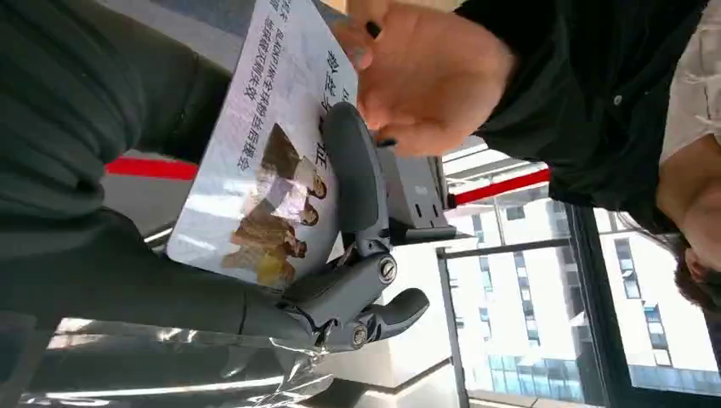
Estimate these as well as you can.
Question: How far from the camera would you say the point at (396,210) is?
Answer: 128.0 centimeters

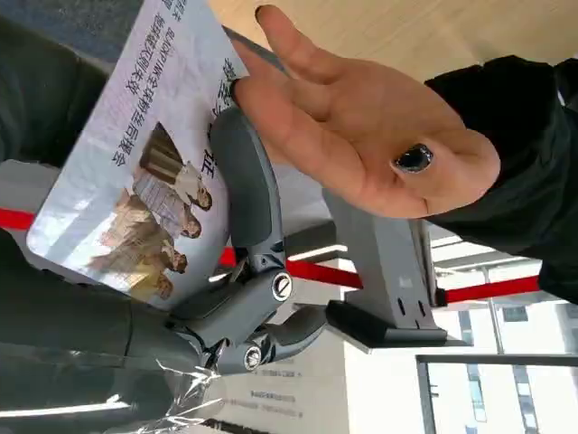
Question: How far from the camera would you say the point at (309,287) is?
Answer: 392.8 centimeters

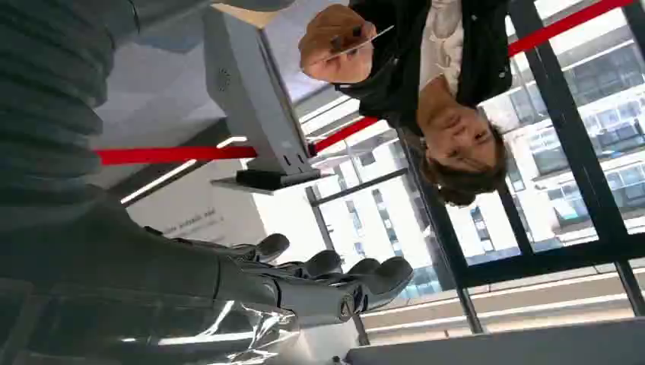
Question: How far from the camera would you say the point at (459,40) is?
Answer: 84.4 centimeters

